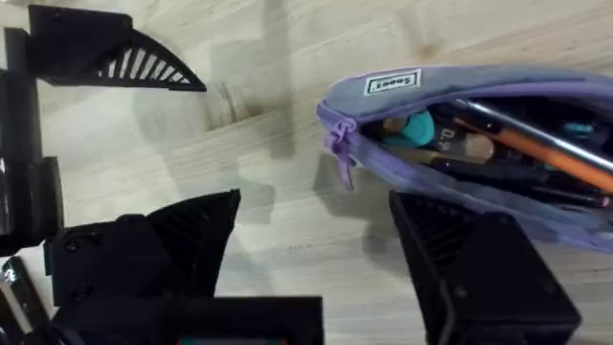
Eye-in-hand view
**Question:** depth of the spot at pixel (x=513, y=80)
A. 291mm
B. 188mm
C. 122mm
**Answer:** B

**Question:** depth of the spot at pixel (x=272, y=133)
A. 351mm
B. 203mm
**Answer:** A

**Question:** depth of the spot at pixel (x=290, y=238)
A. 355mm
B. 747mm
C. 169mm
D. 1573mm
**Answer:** A

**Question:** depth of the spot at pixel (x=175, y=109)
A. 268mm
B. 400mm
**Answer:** B

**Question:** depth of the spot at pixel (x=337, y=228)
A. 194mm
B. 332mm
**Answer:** B

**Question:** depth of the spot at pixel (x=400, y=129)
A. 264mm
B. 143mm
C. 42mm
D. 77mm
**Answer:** A

